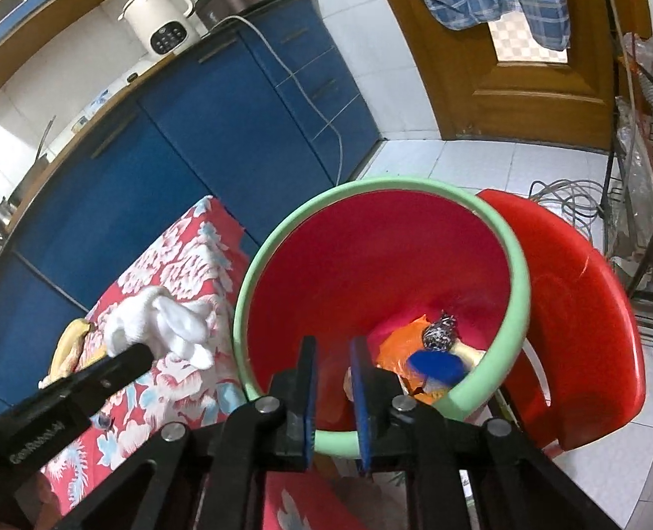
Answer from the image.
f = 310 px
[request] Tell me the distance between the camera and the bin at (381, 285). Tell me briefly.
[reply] Close to 0.388m.
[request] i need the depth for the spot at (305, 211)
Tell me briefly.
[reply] Roughly 0.311m from the viewpoint.
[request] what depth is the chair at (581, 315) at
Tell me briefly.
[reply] Its depth is about 0.198m.
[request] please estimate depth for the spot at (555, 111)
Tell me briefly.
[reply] Approximately 0.736m.
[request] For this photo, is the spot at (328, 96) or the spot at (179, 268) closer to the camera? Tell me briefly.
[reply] The closer one is the spot at (179, 268).
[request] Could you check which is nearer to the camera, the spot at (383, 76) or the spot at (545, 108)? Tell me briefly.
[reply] Closer: the spot at (545, 108)
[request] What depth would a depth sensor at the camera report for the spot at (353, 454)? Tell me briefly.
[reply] Around 0.147m.
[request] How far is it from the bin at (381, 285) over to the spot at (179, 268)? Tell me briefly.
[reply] About 0.256m apart.
